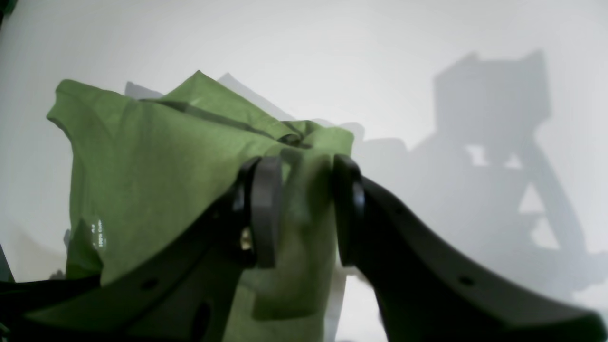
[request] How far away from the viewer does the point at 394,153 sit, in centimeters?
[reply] 12.5 centimeters
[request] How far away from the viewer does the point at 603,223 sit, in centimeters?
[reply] 9.0 centimeters
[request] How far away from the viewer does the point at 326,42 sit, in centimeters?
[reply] 14.4 centimeters
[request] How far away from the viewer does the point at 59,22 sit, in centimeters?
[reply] 31.0 centimeters
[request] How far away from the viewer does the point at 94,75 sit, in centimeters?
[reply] 26.2 centimeters
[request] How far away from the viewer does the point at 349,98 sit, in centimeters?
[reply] 13.6 centimeters
